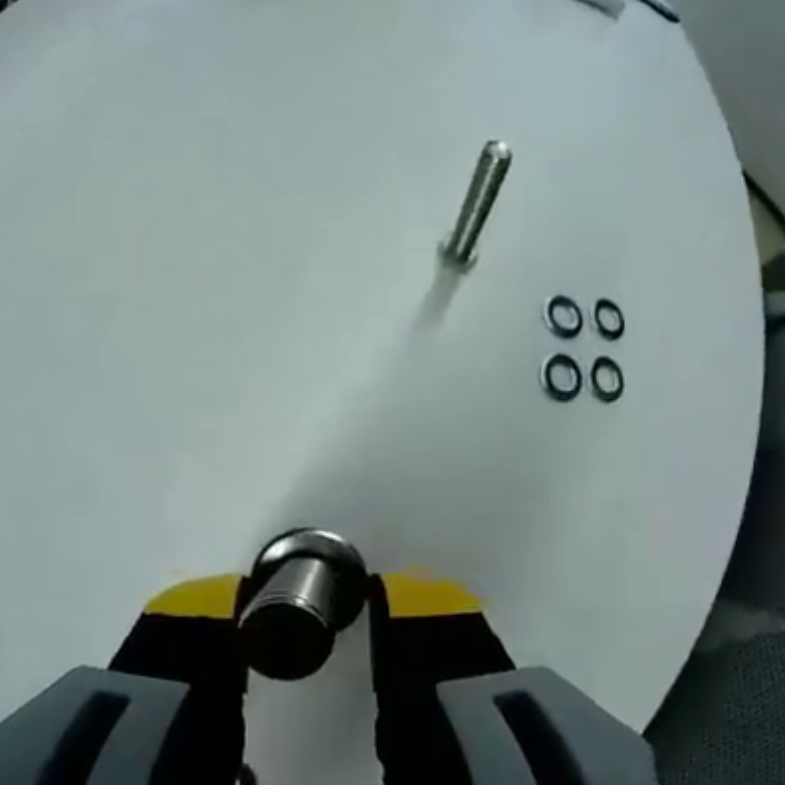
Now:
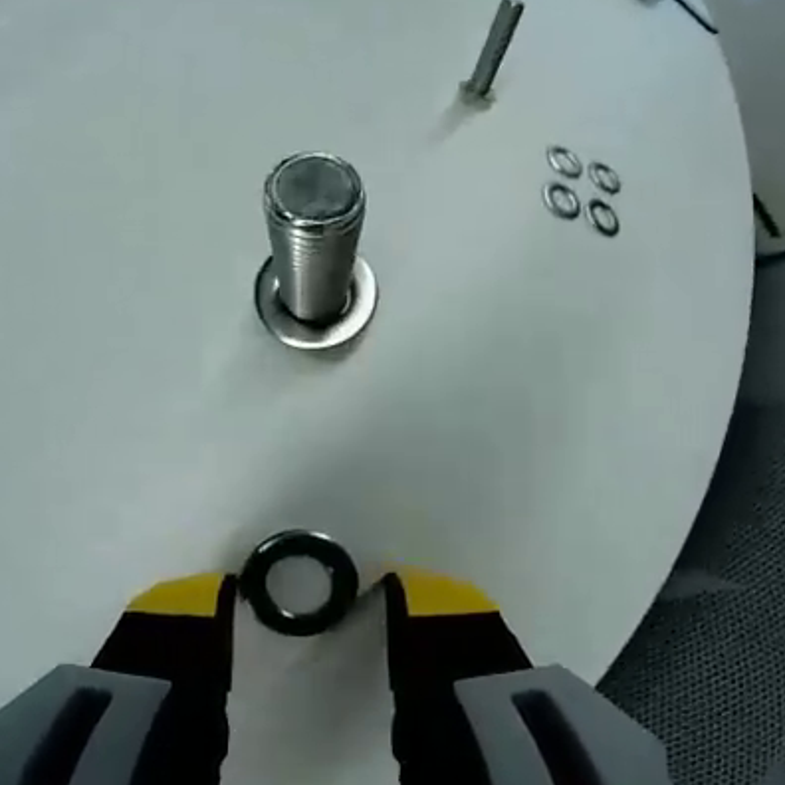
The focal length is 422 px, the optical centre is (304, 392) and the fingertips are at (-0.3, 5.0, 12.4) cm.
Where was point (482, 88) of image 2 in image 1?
[465, 250]
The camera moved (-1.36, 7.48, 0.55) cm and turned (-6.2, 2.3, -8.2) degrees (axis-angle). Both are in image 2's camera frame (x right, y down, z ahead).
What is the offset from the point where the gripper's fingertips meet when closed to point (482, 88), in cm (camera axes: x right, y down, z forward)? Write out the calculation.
In image 1: (465, 250)
Lens distortion: too large to triangulate
Depth ~ 14.3 cm
Right of the camera ~ 8.2 cm
Down from the camera ~ -14.0 cm
From the fingertips = (right, down, depth) - fingertips = (8.2, -14.0, 14.3) - (-0.3, 5.0, 12.4) = (8.5, -19.0, 1.9) cm
Would closing now pinch that exact spot? no
